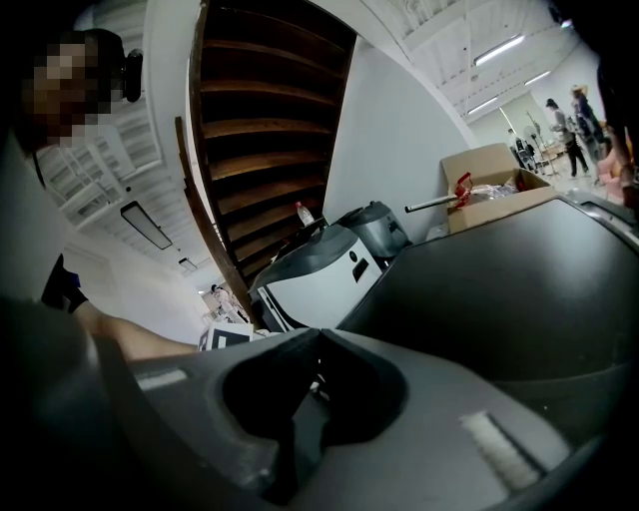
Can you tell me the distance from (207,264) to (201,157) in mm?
4970

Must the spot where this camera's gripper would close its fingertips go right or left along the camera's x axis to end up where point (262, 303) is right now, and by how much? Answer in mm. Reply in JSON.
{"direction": "left", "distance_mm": 297}

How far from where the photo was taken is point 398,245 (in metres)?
1.102

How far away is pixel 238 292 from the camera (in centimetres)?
140.5

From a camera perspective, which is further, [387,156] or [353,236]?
[387,156]

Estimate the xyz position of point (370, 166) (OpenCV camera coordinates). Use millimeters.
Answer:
(521, -883, 1357)

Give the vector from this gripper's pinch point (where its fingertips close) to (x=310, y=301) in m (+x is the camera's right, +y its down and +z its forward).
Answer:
(-0.029, 0.132, 0.448)

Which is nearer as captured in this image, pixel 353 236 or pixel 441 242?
pixel 441 242

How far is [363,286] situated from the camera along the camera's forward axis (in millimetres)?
619

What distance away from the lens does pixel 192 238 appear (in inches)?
105.16

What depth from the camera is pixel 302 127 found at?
1.102m

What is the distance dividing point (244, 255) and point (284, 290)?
3.776 feet

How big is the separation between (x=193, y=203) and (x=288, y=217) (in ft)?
3.610

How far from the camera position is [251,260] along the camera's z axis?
175.5 cm

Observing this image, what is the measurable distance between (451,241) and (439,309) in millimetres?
302

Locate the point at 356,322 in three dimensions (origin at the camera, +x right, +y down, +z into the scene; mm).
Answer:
(89, 165, 332)

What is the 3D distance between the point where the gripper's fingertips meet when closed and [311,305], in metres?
0.475

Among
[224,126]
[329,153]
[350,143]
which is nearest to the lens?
[224,126]

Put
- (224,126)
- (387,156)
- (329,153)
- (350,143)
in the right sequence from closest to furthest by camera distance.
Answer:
(224,126)
(387,156)
(350,143)
(329,153)

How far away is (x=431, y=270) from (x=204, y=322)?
464.4cm

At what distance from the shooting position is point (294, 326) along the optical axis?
63.9cm

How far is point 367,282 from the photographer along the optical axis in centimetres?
65.1

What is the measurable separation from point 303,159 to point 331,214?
811 mm

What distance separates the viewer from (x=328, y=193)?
5.996ft

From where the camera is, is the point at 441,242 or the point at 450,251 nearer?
the point at 450,251

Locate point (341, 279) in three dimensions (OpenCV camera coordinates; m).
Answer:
(0.087, 0.103, 0.570)

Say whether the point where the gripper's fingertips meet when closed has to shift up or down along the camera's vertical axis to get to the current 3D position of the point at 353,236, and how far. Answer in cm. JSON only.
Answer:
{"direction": "up", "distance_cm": 14.2}
